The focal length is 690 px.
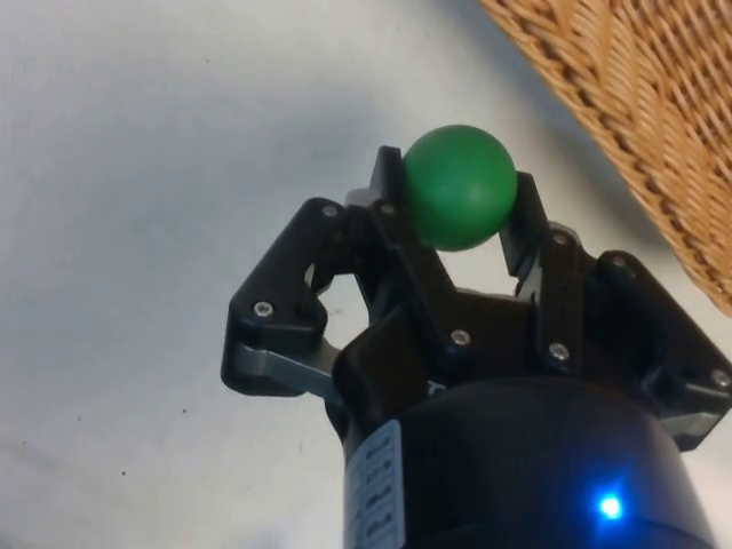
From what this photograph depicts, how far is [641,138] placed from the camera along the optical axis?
0.276 metres

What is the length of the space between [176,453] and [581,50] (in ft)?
1.225

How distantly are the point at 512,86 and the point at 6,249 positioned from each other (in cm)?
27.4

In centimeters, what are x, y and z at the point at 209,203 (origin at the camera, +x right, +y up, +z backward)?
(-8.1, 4.3, -35.8)

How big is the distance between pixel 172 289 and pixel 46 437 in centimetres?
16.5

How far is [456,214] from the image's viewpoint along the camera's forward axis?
0.668 ft

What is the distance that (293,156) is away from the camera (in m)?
0.342

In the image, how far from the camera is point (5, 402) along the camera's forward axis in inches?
17.73

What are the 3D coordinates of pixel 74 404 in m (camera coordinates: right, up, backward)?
(-0.190, -0.076, -0.454)

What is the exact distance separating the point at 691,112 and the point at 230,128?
21.2 centimetres

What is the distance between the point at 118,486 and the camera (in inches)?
20.10

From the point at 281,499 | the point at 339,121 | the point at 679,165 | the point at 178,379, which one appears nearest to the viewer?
the point at 679,165

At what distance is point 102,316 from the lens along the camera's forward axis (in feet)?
1.333

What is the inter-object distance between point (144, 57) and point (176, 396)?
22.4cm

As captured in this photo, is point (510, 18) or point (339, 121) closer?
point (510, 18)

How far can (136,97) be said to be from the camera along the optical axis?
32.1 cm

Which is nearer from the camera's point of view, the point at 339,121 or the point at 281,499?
the point at 339,121

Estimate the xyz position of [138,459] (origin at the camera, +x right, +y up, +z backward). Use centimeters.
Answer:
(-16.1, -12.1, -49.1)

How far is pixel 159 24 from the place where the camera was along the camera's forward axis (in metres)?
0.300

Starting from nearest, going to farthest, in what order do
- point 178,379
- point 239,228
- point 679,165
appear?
point 679,165, point 239,228, point 178,379

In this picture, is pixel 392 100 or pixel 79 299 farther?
pixel 79 299

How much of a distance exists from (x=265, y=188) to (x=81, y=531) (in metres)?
0.351

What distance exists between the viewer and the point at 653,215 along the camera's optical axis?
29.3 cm
